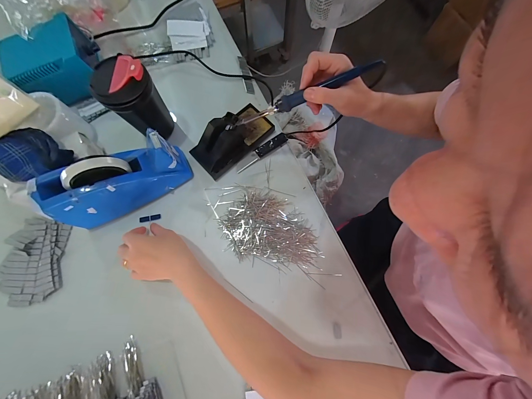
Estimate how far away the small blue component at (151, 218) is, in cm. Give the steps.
Edge pixels: (139, 220), (161, 216)
True span across the line of sight ≈ 4.1 cm
Span in pixels = √((161 - 139)² + (220 - 216)²) = 22 px
Focal length ≈ 230 px
Depth = focal length × true span / span in pixels = 230 × 4.1 / 22 = 42.9 cm
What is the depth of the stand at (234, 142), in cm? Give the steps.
Edge pixels: (197, 162), (258, 110)
True span across the line of sight ≈ 14.9 cm
Span in pixels = √((258 - 197)² + (162 - 110)²) = 80 px
Depth = focal length × true span / span in pixels = 230 × 14.9 / 80 = 42.8 cm
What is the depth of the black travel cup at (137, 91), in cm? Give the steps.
Edge pixels: (94, 68), (174, 126)
True span across the line of sight ≈ 17.2 cm
Span in pixels = √((174 - 94)² + (126 - 68)²) = 99 px
Depth = focal length × true span / span in pixels = 230 × 17.2 / 99 = 40.0 cm
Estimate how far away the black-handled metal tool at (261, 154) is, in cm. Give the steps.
Edge pixels: (237, 171), (288, 139)
True span across the line of sight ≈ 11.9 cm
Span in pixels = √((288 - 237)² + (171 - 139)²) = 60 px
Depth = focal length × true span / span in pixels = 230 × 11.9 / 60 = 45.6 cm
